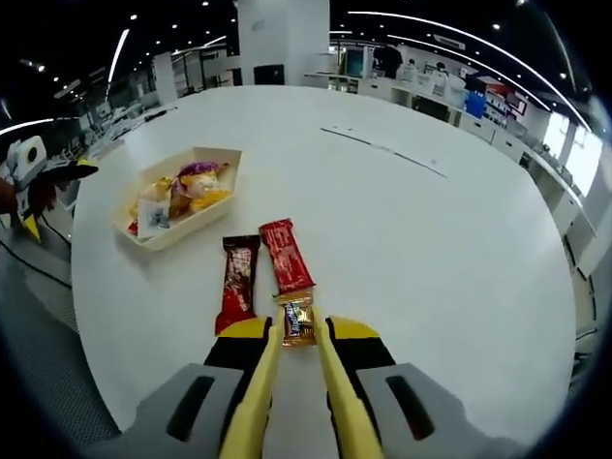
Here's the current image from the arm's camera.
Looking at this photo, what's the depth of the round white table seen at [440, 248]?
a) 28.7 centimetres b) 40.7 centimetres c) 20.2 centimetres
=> c
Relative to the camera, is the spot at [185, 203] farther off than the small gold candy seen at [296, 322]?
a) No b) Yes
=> b
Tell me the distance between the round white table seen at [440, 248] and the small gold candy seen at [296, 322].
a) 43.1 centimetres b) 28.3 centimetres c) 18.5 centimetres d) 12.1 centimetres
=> c
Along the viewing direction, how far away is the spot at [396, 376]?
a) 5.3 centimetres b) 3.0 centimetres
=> a
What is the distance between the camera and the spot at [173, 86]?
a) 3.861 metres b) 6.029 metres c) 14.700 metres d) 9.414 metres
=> a
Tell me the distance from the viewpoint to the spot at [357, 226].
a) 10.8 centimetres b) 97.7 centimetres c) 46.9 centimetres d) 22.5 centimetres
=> d
